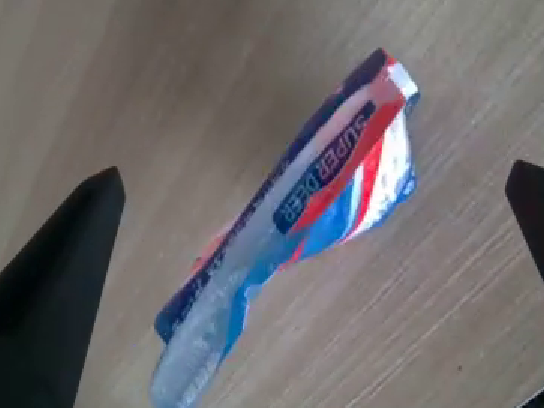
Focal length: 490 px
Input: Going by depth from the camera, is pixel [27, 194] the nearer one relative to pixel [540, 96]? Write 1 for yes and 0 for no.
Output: 0
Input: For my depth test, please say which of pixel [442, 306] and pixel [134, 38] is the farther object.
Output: pixel [134, 38]
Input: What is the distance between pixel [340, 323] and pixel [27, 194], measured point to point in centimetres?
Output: about 29cm
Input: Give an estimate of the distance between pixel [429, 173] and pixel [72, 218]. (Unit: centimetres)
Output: about 23cm
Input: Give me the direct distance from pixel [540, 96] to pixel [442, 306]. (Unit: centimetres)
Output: about 13cm
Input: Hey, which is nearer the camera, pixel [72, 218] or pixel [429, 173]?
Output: pixel [72, 218]
